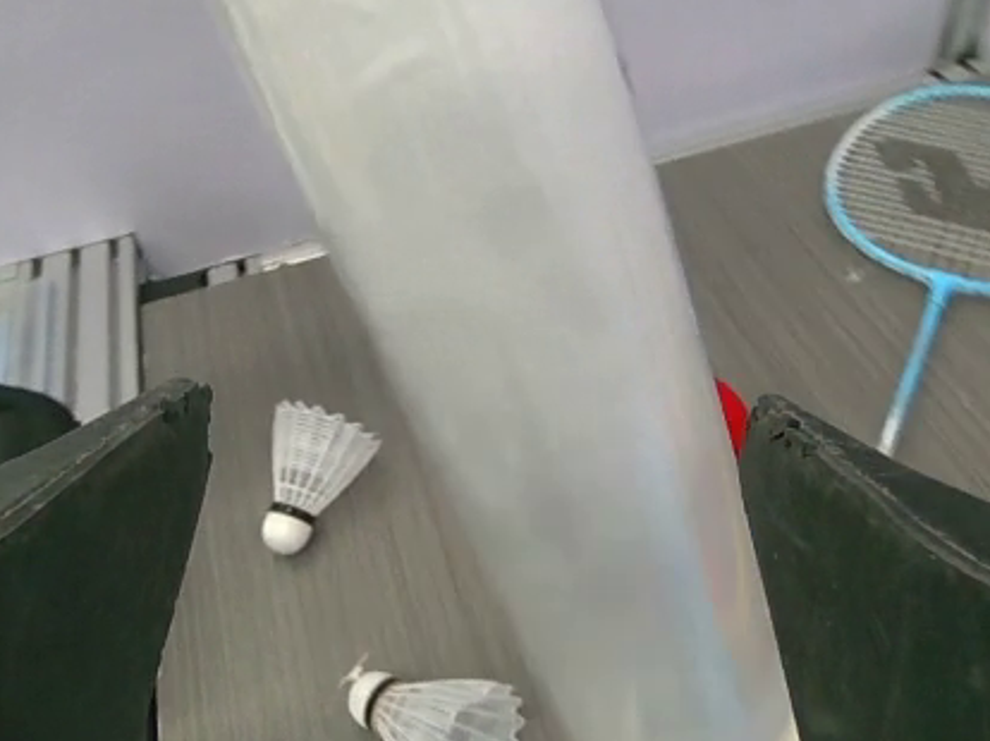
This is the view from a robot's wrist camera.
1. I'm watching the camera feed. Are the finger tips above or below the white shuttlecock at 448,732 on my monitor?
Above
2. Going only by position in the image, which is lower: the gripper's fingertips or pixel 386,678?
Pixel 386,678
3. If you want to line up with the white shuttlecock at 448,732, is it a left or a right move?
Left
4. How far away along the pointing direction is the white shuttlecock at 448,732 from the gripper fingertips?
3.4 centimeters
